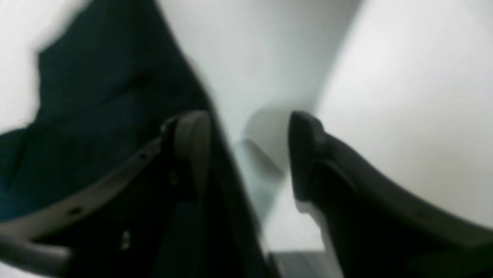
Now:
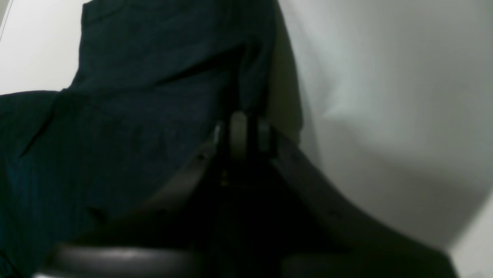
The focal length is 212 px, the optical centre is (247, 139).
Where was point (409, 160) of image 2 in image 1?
[274, 133]
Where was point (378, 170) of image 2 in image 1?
[257, 144]
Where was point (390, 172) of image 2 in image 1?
[264, 144]
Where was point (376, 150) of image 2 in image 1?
[255, 130]
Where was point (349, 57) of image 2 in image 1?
[231, 70]
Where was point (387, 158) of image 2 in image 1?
[261, 135]
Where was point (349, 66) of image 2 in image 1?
[232, 76]
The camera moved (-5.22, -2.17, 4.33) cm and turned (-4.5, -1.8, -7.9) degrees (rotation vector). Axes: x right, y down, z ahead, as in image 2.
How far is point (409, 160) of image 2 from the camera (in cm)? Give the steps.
In image 1: (274, 133)
Lens distortion: small
Corrected for the turn = (274, 133) rotated by (4.5, 1.8, 7.9) degrees = (283, 121)
Parallax in x = 283 - 409 = -126 px
Pixels from centre = 283 - 247 = 36 px
Depth = (focal length * move right - pixels from centre * move ahead) / parallax = (212 * (-5.22) - 36 * 4.33) / (-126) = (-1106.64 - 155.88) / (-126) = -1262.52 / (-126) = 10.0 cm
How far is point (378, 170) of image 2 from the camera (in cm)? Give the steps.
In image 1: (257, 144)
Lens distortion: small
Corrected for the turn = (257, 144) rotated by (4.5, 1.8, 7.9) degrees = (264, 129)
Parallax in x = 264 - 378 = -114 px
Pixels from centre = 264 - 247 = 17 px
Depth = (focal length * move right - pixels from centre * move ahead) / parallax = (212 * (-5.22) - 17 * 4.33) / (-114) = (-1106.64 - 73.61) / (-114) = -1180.25 / (-114) = 10.4 cm
